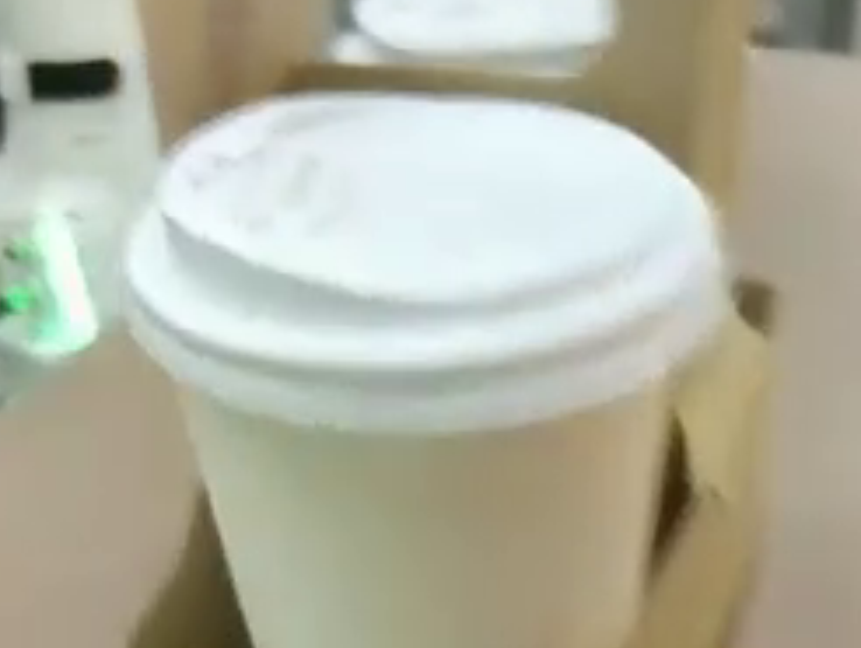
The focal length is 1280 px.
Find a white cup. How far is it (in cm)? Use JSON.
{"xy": [425, 313], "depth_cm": 15.6}
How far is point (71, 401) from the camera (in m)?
0.46
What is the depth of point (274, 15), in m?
0.23
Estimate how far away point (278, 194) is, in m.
0.17
